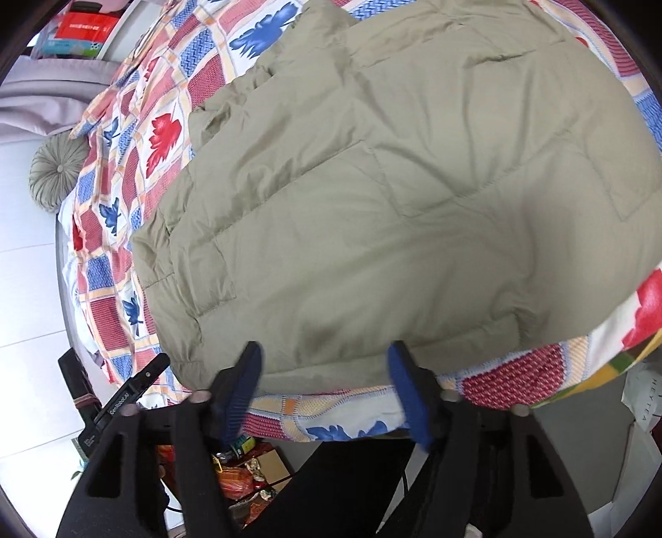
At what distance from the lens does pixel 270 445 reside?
116.3cm

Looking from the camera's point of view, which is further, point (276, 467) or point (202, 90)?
point (276, 467)

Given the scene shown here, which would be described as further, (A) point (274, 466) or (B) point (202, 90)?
(A) point (274, 466)

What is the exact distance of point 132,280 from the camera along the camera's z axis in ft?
1.56

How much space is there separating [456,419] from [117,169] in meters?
0.78

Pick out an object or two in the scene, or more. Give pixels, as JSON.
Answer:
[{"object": "round green cushion", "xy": [56, 172]}]

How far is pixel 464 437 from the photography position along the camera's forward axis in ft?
0.19

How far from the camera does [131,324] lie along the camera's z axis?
51.3cm

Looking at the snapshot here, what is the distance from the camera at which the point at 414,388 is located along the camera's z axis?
0.291 ft

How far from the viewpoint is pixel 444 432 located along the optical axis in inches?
2.56

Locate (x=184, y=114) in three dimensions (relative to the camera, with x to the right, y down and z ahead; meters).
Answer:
(-0.248, -0.300, 0.328)

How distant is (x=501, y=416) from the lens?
0.215ft

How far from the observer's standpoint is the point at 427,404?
0.08 meters

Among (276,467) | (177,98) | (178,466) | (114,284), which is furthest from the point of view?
(276,467)

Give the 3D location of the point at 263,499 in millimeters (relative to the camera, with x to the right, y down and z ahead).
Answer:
(-335, 1190, 1002)

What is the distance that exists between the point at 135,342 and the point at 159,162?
44.6 cm

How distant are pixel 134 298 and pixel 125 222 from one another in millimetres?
181
